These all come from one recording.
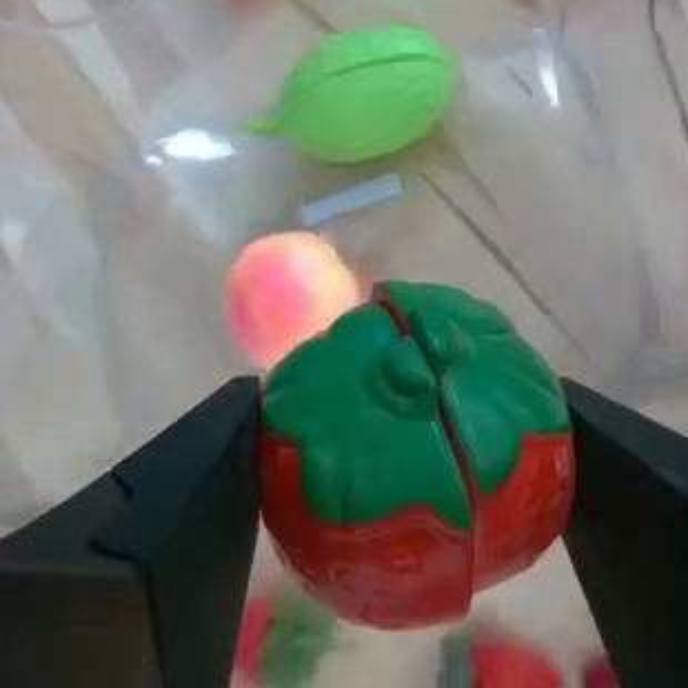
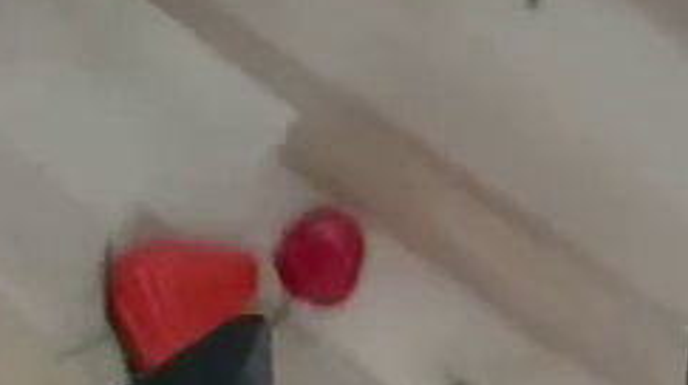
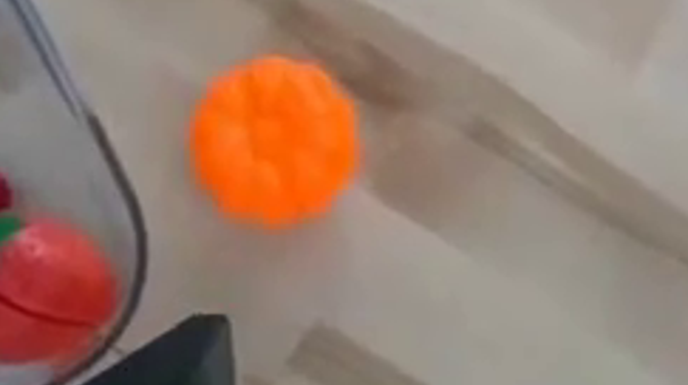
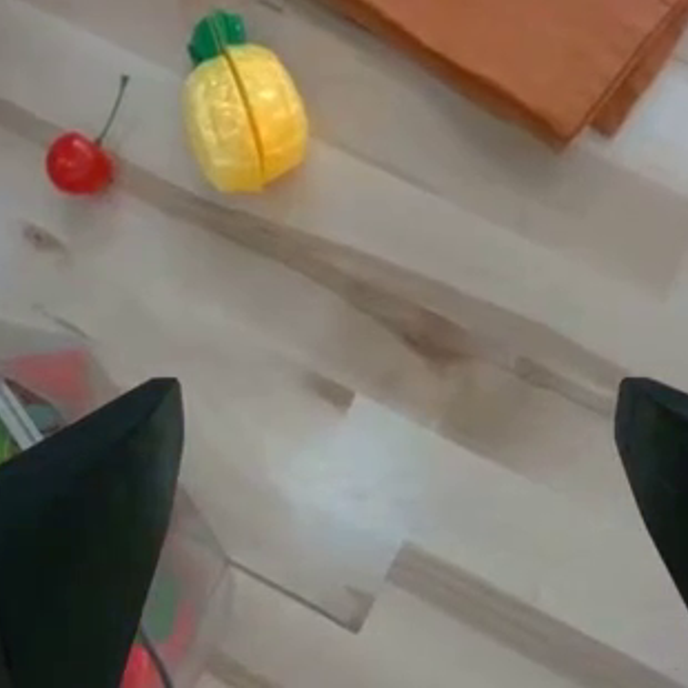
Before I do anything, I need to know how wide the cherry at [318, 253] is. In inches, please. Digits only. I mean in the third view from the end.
0.8
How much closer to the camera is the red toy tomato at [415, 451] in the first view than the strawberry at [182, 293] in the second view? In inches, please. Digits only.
5.3
